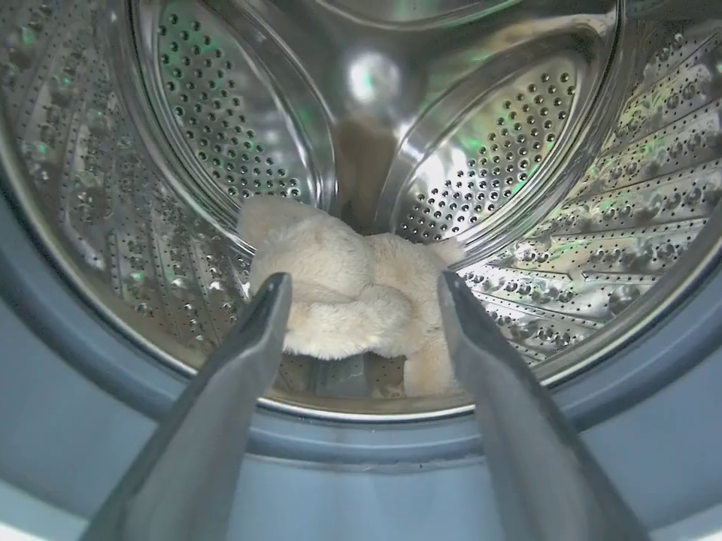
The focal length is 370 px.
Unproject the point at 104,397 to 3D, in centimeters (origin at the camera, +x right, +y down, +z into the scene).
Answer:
(-11.5, 5.7, 16.6)

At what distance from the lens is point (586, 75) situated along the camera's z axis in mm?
362

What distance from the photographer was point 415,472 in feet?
0.675

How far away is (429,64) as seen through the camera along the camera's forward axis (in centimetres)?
38.6

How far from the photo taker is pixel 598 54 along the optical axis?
348 mm

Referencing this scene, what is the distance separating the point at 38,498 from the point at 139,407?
2.18 inches

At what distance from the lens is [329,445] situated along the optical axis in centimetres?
22.0

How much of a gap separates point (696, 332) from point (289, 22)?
39.1 centimetres

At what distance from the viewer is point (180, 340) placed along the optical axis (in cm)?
21.4

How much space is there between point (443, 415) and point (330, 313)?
0.330 ft

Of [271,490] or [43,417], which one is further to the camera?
[271,490]

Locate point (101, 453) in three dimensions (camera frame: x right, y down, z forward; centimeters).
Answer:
(-10.6, 7.5, 15.0)

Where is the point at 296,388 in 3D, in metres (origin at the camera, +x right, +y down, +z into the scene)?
(-0.044, 0.081, 0.253)

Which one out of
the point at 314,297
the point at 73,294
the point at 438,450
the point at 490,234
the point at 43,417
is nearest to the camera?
the point at 43,417

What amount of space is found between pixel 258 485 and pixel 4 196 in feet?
0.560

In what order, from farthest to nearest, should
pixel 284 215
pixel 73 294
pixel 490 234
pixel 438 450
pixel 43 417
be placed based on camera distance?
pixel 490 234, pixel 284 215, pixel 438 450, pixel 73 294, pixel 43 417

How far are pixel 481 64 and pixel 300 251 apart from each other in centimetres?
28.7

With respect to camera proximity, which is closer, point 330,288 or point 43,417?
point 43,417

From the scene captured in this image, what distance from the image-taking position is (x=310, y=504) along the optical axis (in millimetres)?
188

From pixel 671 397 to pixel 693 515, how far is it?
46 mm

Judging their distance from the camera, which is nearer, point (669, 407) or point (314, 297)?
point (669, 407)

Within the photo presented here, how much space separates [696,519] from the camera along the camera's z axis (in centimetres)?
12.8

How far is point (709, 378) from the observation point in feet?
0.471
